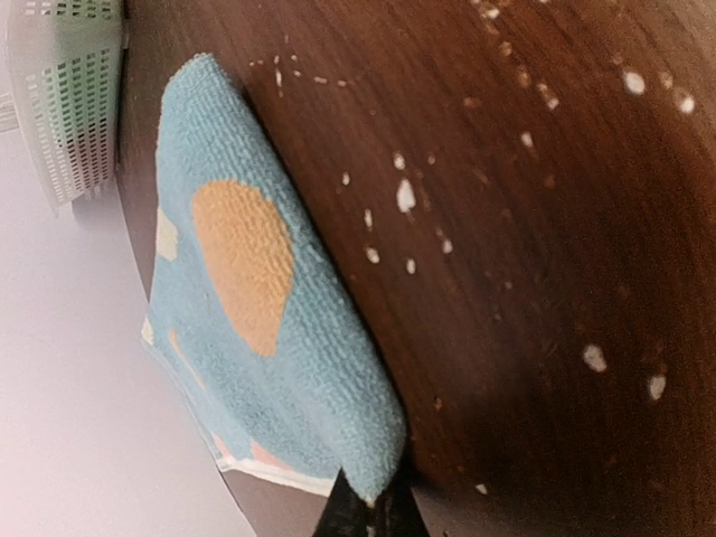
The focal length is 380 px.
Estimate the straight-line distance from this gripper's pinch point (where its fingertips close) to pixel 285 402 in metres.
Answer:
0.031

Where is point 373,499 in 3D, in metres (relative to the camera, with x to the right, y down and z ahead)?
(0.001, 0.048, 0.073)

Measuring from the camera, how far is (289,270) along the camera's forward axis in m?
0.082

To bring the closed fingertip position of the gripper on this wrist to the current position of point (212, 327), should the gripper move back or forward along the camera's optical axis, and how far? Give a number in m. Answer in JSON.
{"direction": "forward", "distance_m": 0.045}

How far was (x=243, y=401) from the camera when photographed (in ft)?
0.444

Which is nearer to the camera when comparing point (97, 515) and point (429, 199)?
point (429, 199)

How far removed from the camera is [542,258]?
0.048 meters

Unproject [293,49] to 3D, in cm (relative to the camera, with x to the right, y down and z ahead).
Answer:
(-1.7, -5.3, 7.5)

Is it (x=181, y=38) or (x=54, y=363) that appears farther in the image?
(x=54, y=363)

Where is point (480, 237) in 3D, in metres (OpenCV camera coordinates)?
(0.017, -0.006, 0.055)

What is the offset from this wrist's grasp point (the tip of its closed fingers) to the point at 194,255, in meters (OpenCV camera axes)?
(-0.064, -0.062, 0.034)

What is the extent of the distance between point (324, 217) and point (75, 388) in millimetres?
518

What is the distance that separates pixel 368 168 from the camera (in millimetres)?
69

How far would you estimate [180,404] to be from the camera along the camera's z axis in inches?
18.30

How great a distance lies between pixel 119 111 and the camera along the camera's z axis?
33.7cm

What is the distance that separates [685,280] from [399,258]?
4.8 cm

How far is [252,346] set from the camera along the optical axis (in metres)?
0.101

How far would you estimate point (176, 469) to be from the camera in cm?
43.0

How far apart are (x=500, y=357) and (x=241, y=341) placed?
3.07 inches

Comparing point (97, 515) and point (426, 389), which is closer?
point (426, 389)

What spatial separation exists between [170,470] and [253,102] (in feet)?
1.685

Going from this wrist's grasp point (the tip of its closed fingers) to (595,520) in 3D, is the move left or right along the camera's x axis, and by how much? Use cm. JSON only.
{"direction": "right", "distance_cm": 3.9}

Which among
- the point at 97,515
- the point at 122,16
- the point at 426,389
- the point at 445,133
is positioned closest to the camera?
the point at 445,133

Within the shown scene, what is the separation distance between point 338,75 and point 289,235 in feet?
0.118

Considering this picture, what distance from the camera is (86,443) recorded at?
37.6cm

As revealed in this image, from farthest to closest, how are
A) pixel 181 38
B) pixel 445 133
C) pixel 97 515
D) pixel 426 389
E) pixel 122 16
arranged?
pixel 97 515 → pixel 122 16 → pixel 181 38 → pixel 426 389 → pixel 445 133

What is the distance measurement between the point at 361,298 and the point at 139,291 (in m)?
0.520
